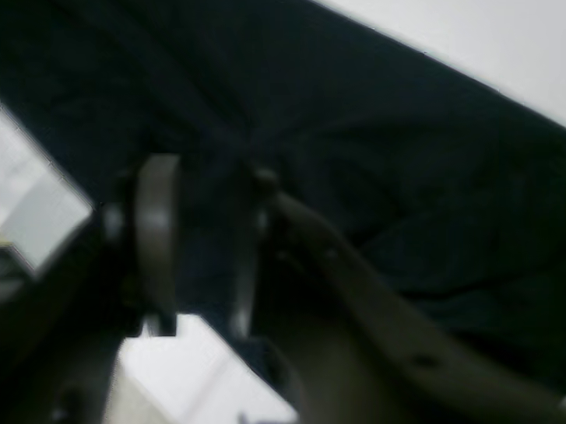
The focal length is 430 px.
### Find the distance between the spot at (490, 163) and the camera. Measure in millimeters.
Approximately 268 millimeters.

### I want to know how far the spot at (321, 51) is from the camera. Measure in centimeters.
Roughly 28.8 centimeters.

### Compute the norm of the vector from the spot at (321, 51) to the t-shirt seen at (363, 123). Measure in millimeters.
56 millimeters

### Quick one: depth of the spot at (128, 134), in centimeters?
The spot at (128, 134) sits about 30.2 centimeters away.

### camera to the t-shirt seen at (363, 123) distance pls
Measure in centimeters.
The camera is 27.8 centimeters from the t-shirt seen at (363, 123).

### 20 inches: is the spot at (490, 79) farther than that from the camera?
no

